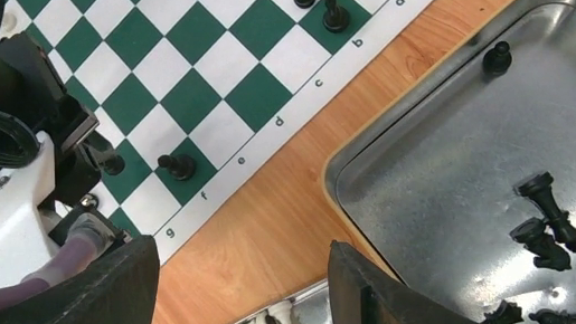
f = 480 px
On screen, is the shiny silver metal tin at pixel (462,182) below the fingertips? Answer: no
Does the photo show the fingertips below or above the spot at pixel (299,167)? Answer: below
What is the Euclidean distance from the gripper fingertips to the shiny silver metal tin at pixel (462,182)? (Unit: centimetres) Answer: 19.3 centimeters
